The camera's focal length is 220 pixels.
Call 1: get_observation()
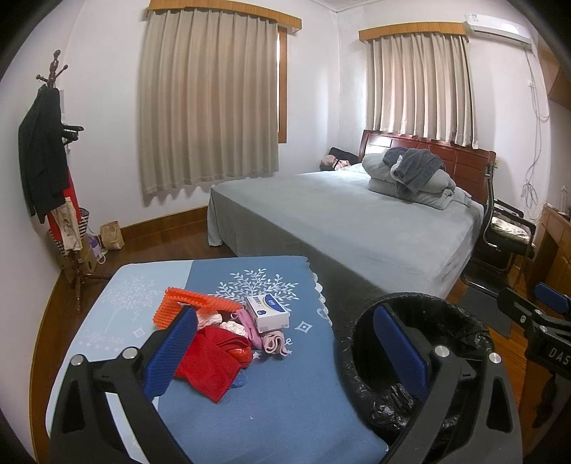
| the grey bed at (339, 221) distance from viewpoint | 101 cm. |
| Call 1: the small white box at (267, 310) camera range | 37 cm. |
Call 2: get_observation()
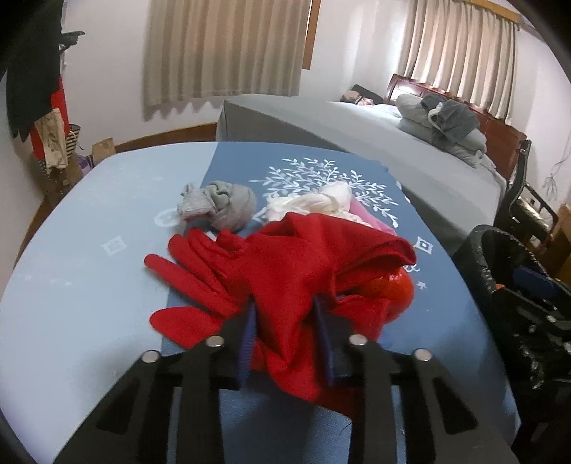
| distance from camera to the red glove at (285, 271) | 11 cm. |
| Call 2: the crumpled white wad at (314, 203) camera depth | 17 cm. |
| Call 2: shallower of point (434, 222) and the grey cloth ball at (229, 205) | The grey cloth ball at (229, 205). |
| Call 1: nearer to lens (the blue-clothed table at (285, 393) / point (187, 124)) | The blue-clothed table at (285, 393). |
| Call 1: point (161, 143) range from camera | 164 cm. |
